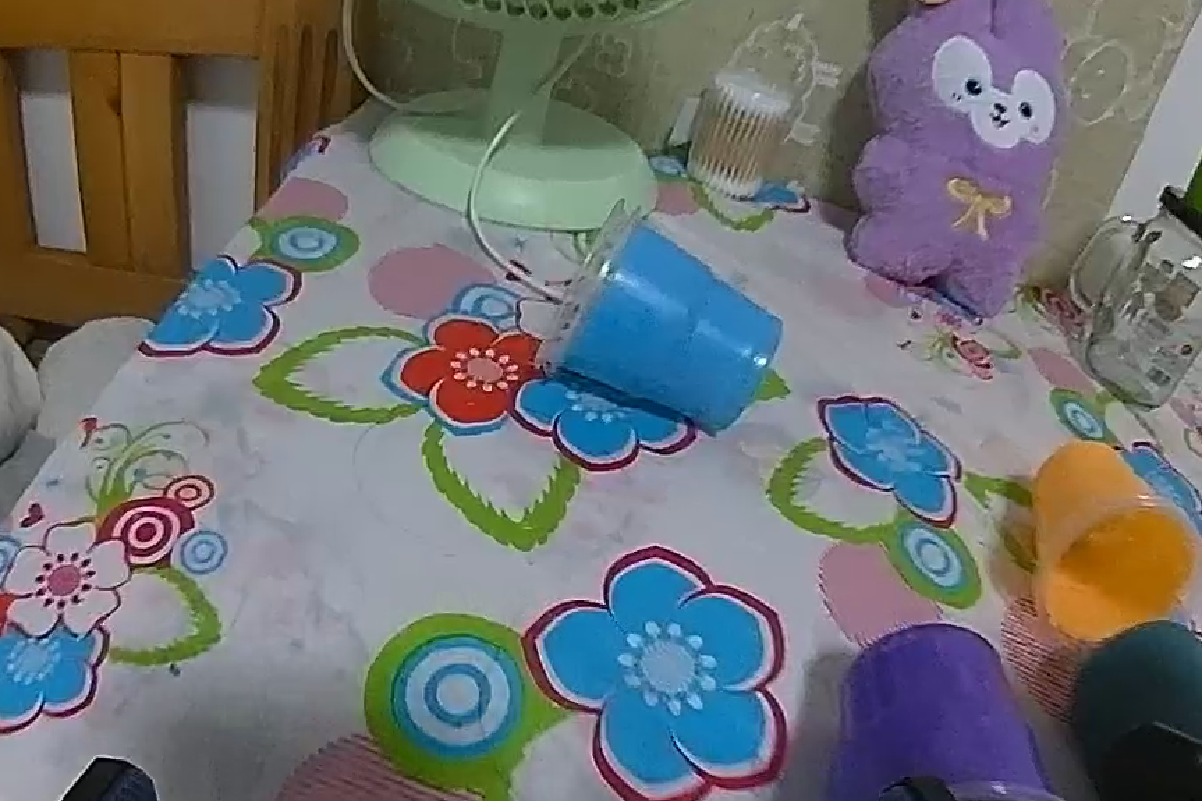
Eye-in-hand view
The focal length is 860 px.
Looking through the camera, which side of the orange cup seen at (1114, 552) does the blue cup seen at (651, 326) not sit on, right or left?
right
If you spun the picture half a turn, which of the blue cup seen at (651, 326) or the purple plush toy would sit lower in the frame?
the purple plush toy
In a Ken Burns effect going from the orange cup seen at (1114, 552) to the blue cup seen at (651, 326), does the view drift right or left?
left
Which side of the purple plush toy would you tap to send it toward the middle of the picture, left or right?
right
If this photo were cut into a left photo and a right photo, which one, left or right, would the purple plush toy mostly fit into?
right
To make the centring error on the purple cup seen at (929, 704) worse, should the camera be rotated right or left?
left
